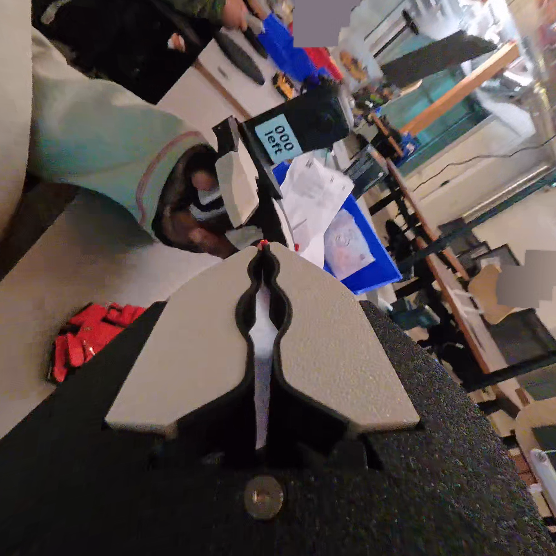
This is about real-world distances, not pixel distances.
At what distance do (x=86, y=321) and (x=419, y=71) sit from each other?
50.89 inches

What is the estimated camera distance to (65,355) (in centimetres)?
21.2

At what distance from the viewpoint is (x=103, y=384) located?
0.071 metres

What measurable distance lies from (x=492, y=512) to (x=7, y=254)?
0.330m

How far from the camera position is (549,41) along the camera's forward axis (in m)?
3.995

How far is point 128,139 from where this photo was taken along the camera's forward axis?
27.4 centimetres

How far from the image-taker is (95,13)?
0.824 meters

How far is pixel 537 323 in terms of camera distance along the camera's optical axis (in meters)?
2.475

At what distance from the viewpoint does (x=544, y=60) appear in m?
4.112

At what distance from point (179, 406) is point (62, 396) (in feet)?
0.081

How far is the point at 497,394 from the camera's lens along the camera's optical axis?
5.370 feet

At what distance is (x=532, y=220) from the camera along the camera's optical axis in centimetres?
490.3

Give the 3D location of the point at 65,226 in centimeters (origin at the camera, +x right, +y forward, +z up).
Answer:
(-17.9, 27.1, 4.4)

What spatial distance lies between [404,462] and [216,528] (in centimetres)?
3.4

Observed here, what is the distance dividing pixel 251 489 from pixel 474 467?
3.9 cm

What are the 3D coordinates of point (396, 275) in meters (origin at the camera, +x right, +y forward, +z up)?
(0.233, 0.654, 0.007)

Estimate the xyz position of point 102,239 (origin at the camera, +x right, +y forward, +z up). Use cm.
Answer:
(-15.9, 29.3, 3.6)
